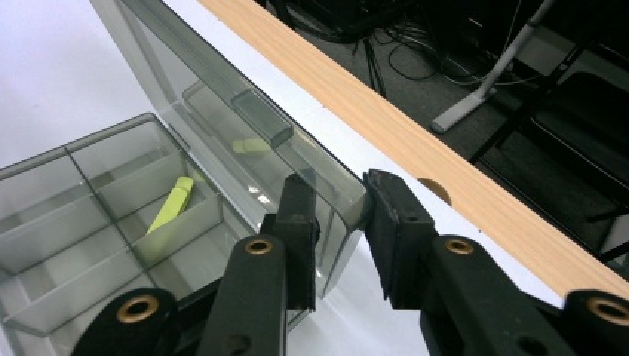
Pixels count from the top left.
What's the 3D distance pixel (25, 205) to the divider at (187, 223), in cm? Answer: Approx. 12.4 cm
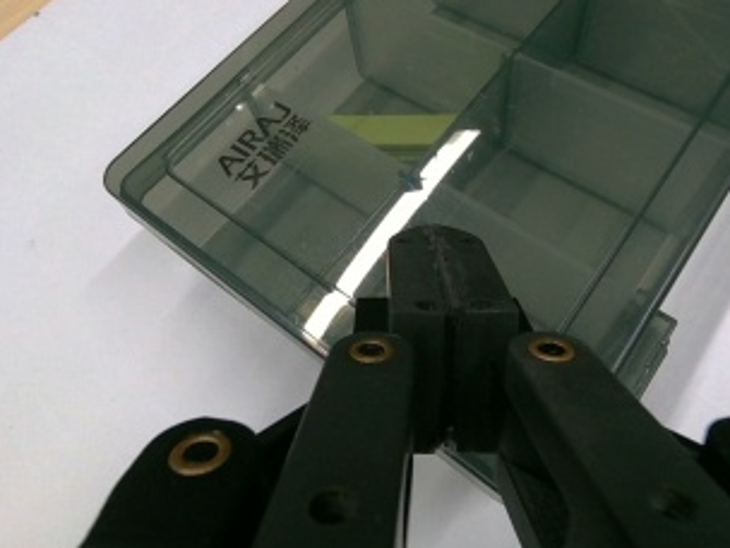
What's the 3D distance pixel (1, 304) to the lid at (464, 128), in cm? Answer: Approx. 16.9 cm
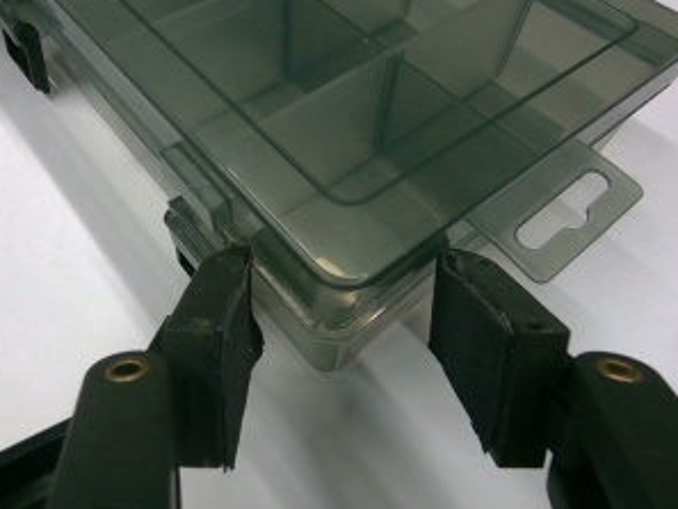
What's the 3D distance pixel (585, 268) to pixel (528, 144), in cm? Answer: Approx. 6.9 cm
